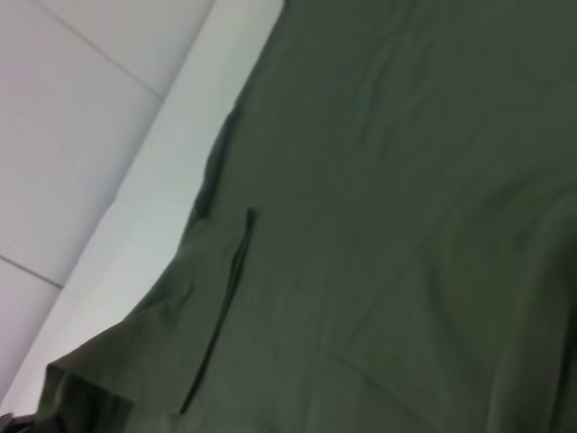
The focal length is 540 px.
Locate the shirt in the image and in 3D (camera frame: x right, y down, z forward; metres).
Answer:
(406,180), at (0.073, -0.025, 0.355)

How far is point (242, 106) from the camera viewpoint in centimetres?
67.0

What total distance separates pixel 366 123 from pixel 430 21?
0.098 m

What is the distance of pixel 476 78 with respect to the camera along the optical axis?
1.173 ft

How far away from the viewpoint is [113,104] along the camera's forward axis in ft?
3.194

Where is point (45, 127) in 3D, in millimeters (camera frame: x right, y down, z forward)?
(-402, -149, 893)

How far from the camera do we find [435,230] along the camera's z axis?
312 mm

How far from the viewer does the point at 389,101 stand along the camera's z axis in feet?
1.387

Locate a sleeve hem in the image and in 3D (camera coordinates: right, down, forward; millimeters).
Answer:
(221, 316), at (-58, 78, 442)

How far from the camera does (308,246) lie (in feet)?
1.314

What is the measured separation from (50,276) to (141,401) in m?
0.497

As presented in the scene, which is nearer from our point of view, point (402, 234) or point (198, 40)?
point (402, 234)

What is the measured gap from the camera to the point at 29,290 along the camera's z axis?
854 mm

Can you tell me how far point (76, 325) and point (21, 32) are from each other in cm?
49.2

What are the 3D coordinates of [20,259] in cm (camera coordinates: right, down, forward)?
(-42.1, 6.2, 84.9)

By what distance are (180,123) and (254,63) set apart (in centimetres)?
18.4

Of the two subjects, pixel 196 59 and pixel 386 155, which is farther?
pixel 196 59

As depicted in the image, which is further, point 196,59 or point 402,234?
point 196,59

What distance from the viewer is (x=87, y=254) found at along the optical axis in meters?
0.862
